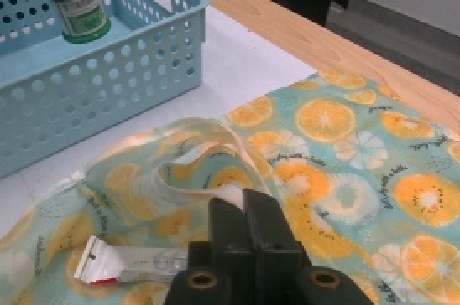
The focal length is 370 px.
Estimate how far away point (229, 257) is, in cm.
8.4
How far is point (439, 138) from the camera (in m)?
0.301
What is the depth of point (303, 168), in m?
0.294
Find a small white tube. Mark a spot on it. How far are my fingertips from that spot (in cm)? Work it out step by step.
Where the fingertips would meet: at (236, 221), depth ~ 11.2 cm
Small white tube: at (130, 265), depth ~ 23.4 cm
Forward = object depth - fingertip depth = 23.4 - 11.2 = 12.2 cm
Right of the fingertips ~ -5.8 cm
Down from the fingertips ~ 3.5 cm
Distance = sqrt(forward**2 + right**2 + down**2) = sqrt(12.2**2 + (-5.8)**2 + 3.5**2) = 14.0 cm
